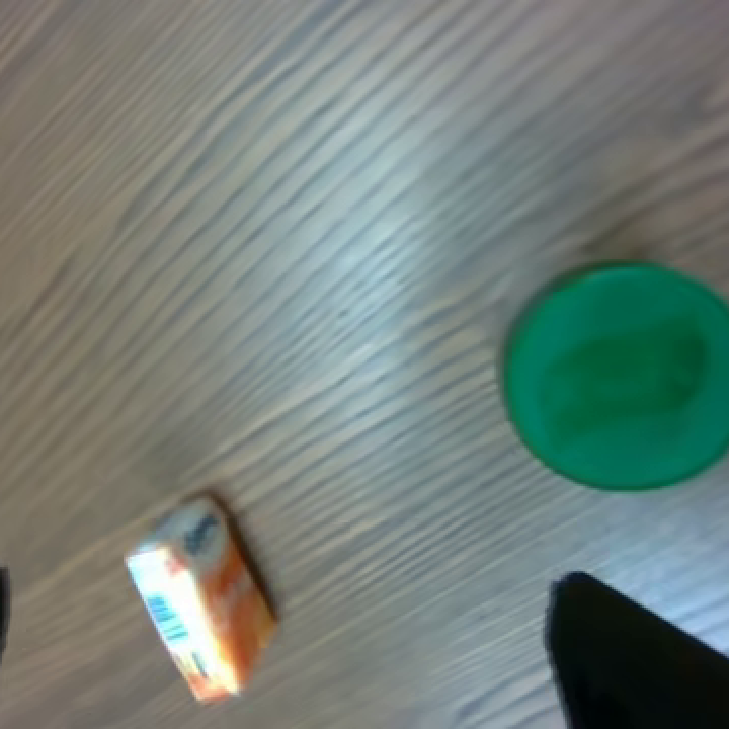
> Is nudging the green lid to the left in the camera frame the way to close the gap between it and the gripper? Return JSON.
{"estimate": "yes"}
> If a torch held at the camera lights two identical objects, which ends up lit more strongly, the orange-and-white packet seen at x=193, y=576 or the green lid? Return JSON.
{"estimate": "the green lid"}
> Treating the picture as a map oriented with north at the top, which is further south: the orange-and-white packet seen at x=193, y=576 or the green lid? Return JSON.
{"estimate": "the orange-and-white packet"}
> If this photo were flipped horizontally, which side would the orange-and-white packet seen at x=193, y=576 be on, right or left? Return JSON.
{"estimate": "right"}
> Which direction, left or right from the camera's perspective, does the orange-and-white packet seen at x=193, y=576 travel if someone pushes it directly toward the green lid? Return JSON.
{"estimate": "right"}
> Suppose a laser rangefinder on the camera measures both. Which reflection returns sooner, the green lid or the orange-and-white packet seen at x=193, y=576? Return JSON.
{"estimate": "the green lid"}
